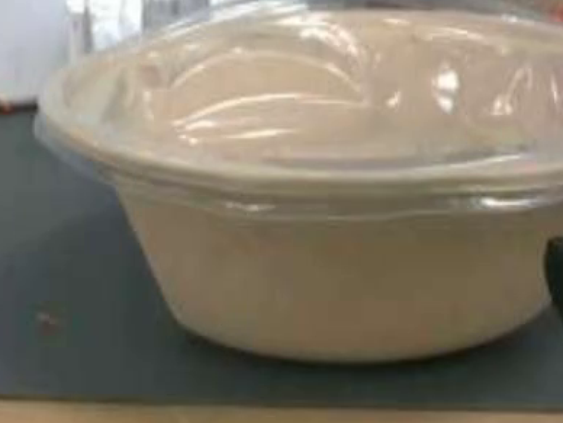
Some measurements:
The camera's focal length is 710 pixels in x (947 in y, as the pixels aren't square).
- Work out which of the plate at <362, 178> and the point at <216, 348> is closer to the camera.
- the plate at <362, 178>
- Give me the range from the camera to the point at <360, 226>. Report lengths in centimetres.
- 18.8 cm
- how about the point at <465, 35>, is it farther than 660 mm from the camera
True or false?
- false
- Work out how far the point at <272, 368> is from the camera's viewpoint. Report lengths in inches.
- 9.2 in
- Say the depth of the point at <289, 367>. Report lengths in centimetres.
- 23.4 cm
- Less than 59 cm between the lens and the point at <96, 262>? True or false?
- true
